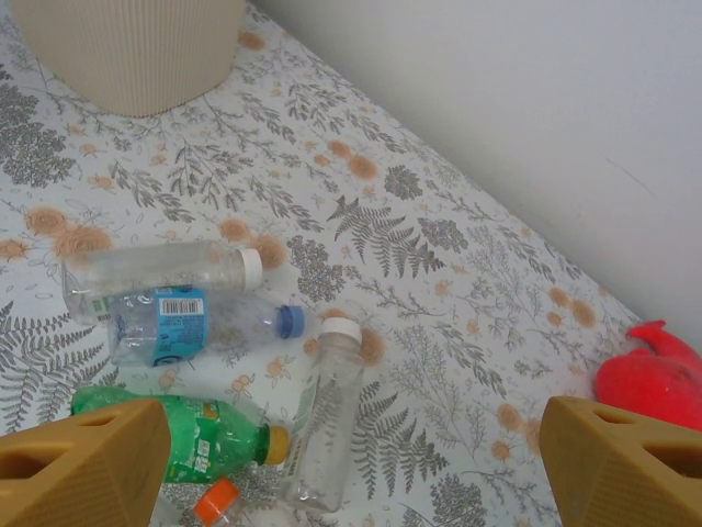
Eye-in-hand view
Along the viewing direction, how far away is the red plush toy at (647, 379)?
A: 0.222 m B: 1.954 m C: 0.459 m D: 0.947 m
C
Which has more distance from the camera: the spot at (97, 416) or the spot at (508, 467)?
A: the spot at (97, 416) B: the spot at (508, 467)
B
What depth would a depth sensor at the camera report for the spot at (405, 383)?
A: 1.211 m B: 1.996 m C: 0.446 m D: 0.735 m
C
